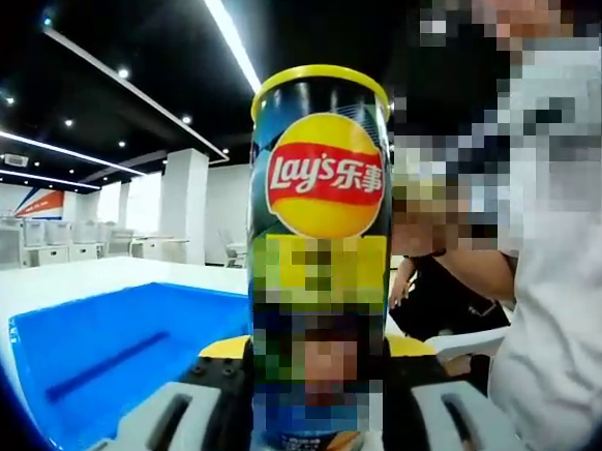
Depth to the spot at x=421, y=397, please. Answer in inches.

1.7 in.

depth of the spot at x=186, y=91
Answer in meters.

2.430 m.

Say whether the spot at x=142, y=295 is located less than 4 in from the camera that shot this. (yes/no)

No.

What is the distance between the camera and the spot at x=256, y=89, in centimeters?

220.4 cm.

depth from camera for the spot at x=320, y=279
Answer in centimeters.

6.8 cm.

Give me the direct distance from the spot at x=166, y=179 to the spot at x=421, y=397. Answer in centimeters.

475.7 cm.

